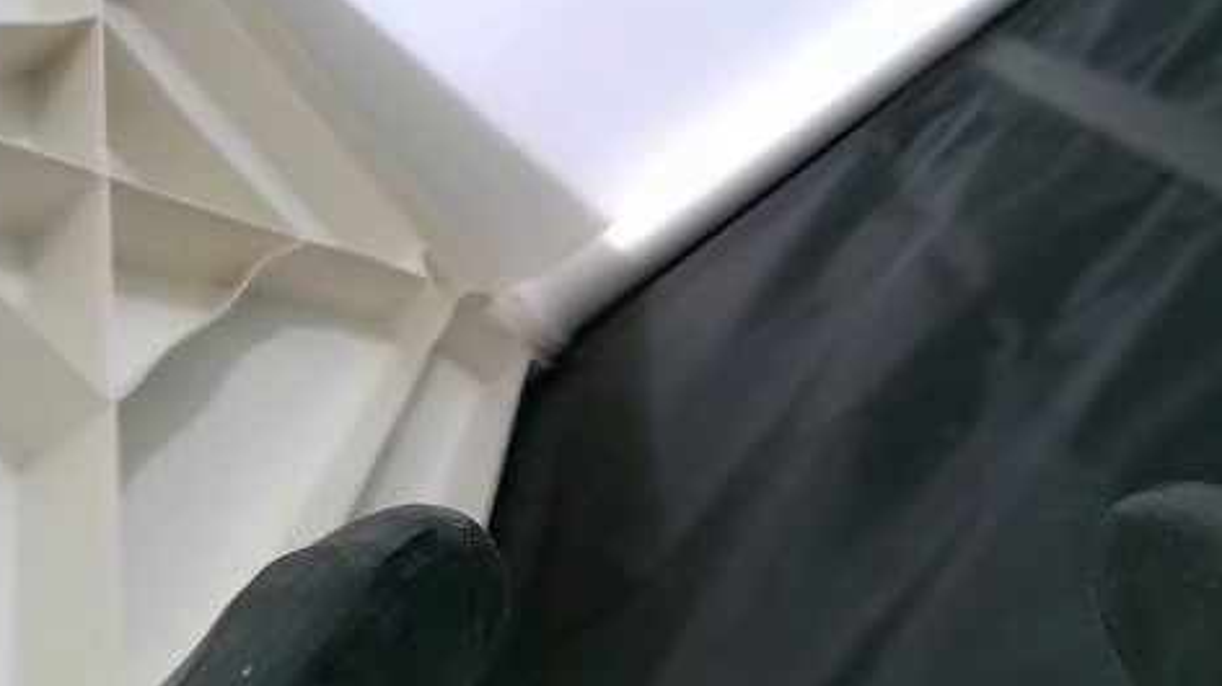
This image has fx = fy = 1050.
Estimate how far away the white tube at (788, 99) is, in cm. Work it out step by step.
Real size ~ 5.1 cm
Edges: (768, 73), (823, 145)
Size in the image = sqrt((823 - 768)**2 + (145 - 73)**2) = 91 px
Distance from the camera = focal length * real size / size in the image = 1050 * 5.1 / 91 = 58.8 cm
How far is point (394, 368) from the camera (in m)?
0.503
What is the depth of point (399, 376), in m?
0.501
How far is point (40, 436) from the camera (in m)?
0.271
